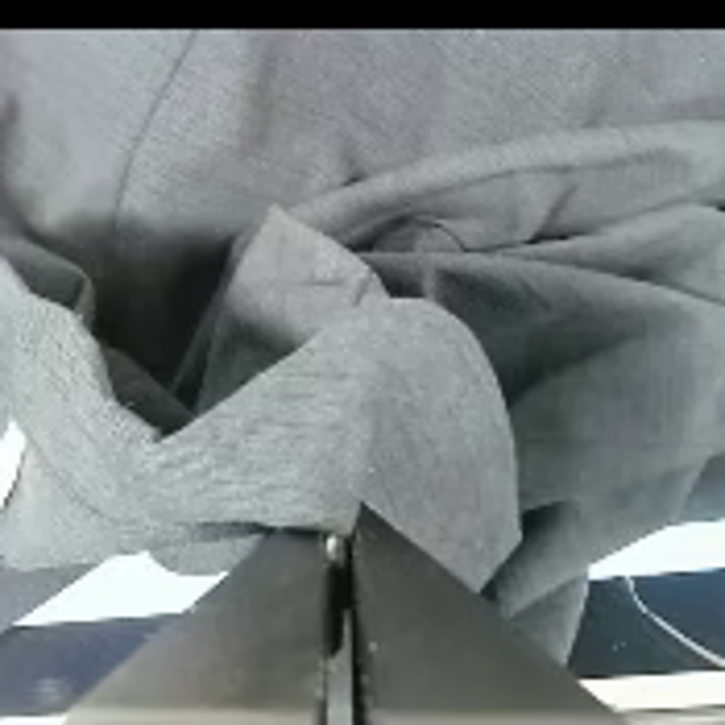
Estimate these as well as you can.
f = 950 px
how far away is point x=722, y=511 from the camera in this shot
about 341 millimetres
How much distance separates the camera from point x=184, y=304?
about 306 millimetres
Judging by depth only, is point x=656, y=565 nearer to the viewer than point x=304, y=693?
no
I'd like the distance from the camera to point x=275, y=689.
about 101 millimetres
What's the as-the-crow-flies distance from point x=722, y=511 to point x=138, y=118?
about 238 millimetres
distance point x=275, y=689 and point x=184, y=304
about 217 millimetres
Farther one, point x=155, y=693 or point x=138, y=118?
point x=138, y=118
